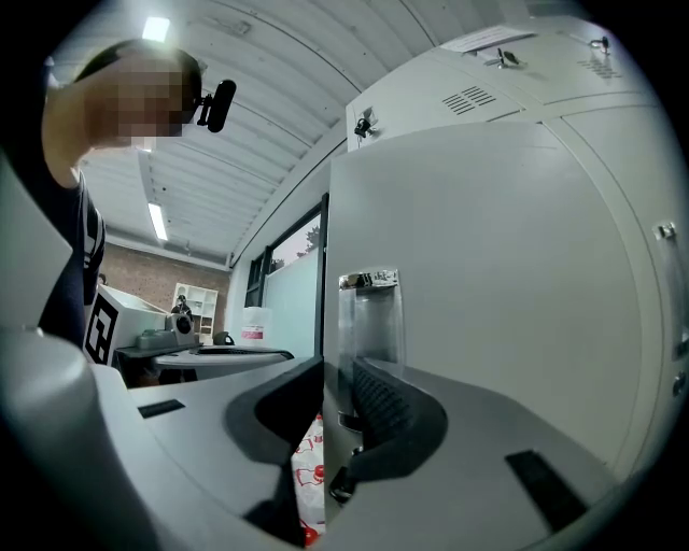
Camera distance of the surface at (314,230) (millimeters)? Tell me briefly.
Somewhere near 1817 mm.
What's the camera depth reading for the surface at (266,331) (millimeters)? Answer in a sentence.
That's 1232 mm.
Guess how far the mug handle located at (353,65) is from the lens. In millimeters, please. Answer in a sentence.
I can't spot any mug handle.
